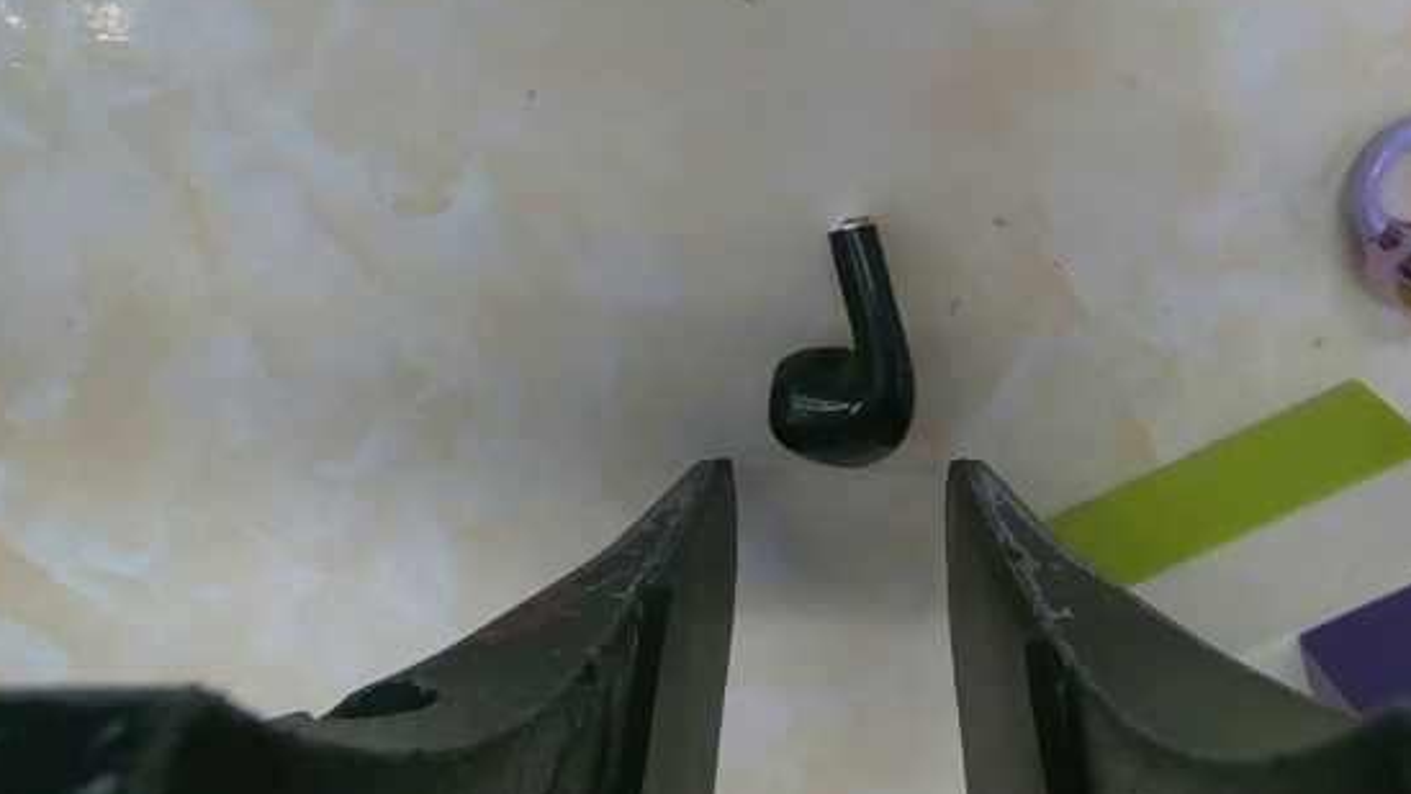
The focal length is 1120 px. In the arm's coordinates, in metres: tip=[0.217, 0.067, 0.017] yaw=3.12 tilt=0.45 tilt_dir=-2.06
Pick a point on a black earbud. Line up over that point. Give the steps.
Black earbud: at (841, 389)
Going straight down, the gripper lands at: (829, 466)
Offset right in the picture ≈ 0.001 m
Offset up in the picture ≈ 0.015 m
Picture right, in the arm's axes = (cos(yaw), sin(yaw)) = (cos(3.12), sin(3.12)) = (-1.000, 0.022)
Picture up, in the arm's axes = (-sin(yaw), cos(yaw)) = (-0.022, -1.000)
Move = offset right · picture right + offset up · picture up = 0.001 · (-1.000, 0.022) + 0.015 · (-0.022, -1.000) = (-0.001, -0.015) m
Goal = tip + move = (0.217, 0.067) + (-0.001, -0.015) = (0.216, 0.052) m
Length of the move = √((-0.001)² + (-0.015)²) = 0.015 m
Already lined up (within 0.02 m)? 0.015 < 0.02, so yes
